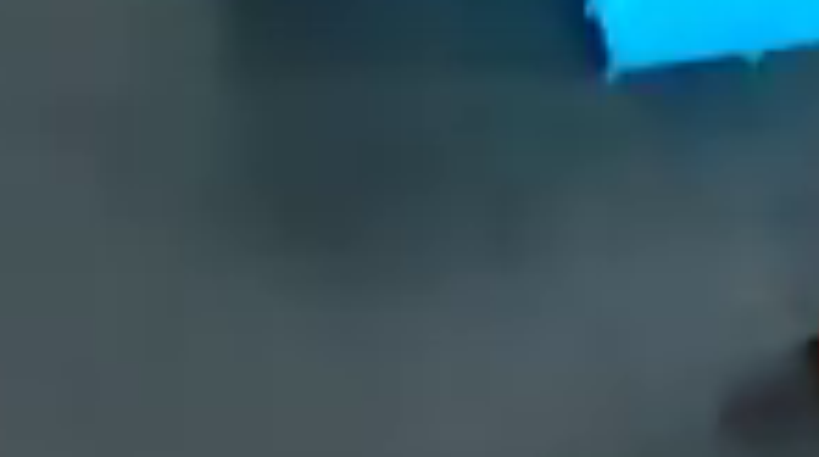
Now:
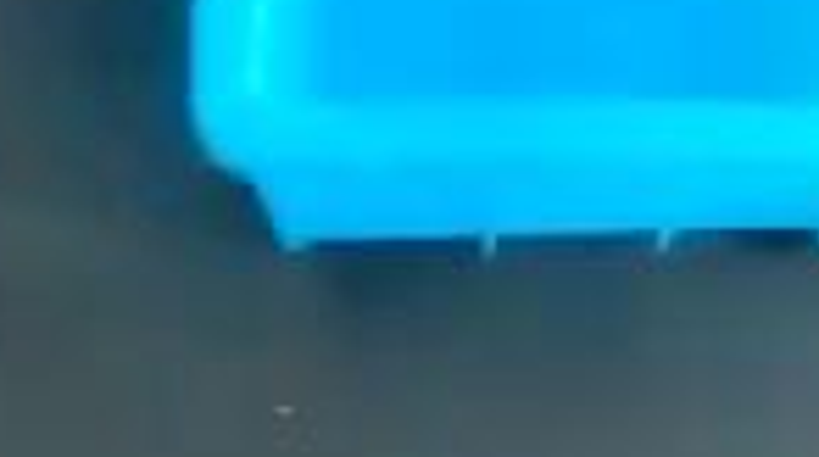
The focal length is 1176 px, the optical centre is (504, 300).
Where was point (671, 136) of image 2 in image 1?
out of view
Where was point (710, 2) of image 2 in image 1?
out of view
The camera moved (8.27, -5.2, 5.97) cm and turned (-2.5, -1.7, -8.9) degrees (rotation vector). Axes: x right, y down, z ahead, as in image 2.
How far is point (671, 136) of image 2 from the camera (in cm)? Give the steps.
Same point in image 1: out of view, so can't triangulate
Depth by eye ≈ 15.9 cm
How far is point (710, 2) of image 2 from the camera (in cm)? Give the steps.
Same point in image 1: out of view, so can't triangulate
Depth by eye ≈ 23.9 cm
